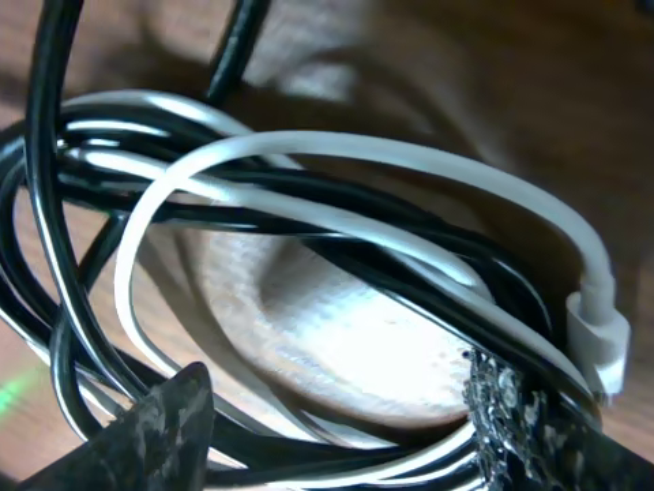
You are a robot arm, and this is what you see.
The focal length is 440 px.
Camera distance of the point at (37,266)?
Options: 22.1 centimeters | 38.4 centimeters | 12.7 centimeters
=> 12.7 centimeters
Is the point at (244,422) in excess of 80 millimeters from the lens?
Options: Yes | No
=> Yes
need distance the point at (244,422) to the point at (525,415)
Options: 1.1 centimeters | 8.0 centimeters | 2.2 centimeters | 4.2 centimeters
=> 8.0 centimeters
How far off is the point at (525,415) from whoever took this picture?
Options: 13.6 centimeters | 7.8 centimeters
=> 7.8 centimeters
